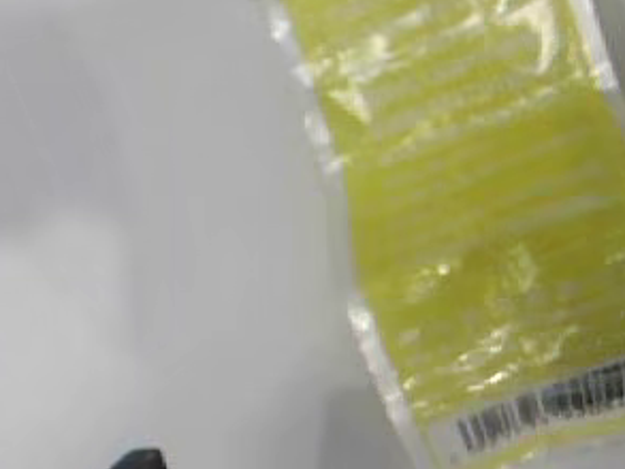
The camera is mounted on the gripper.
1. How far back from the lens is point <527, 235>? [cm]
Depth: 13 centimeters.
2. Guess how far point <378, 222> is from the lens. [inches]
5 inches, roughly.
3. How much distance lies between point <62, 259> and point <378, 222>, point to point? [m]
0.04 meters
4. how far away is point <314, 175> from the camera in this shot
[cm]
Around 14 centimeters.
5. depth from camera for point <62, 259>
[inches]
Around 6 inches.
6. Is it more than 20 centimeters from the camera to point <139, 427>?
No
